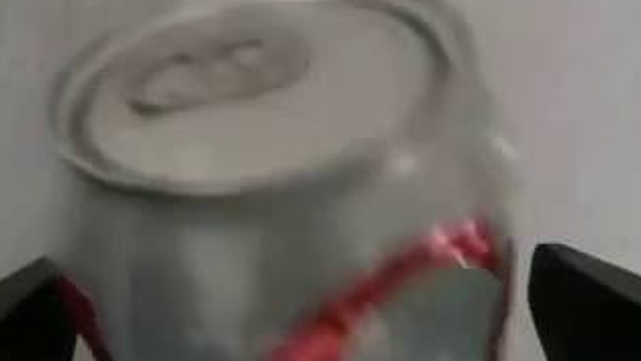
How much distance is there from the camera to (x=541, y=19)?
0.132m

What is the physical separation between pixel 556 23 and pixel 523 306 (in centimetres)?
7.9

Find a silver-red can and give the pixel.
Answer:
[289, 253]

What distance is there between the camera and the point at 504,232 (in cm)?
16.2

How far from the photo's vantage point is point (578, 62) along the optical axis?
0.139m

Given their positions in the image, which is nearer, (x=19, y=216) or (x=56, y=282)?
(x=56, y=282)

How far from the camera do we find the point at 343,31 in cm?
12.7

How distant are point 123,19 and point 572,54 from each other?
8.7cm

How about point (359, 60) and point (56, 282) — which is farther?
point (359, 60)

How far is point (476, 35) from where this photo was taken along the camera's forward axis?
0.435ft

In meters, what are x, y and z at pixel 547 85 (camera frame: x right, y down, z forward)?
(0.045, -0.019, 0.141)

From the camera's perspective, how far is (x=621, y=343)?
88mm

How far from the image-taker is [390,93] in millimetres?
133

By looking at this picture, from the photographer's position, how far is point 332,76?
12.9 cm

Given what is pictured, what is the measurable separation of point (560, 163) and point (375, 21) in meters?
0.056

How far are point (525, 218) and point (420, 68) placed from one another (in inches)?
1.96

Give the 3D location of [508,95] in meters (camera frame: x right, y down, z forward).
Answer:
(0.038, -0.017, 0.141)
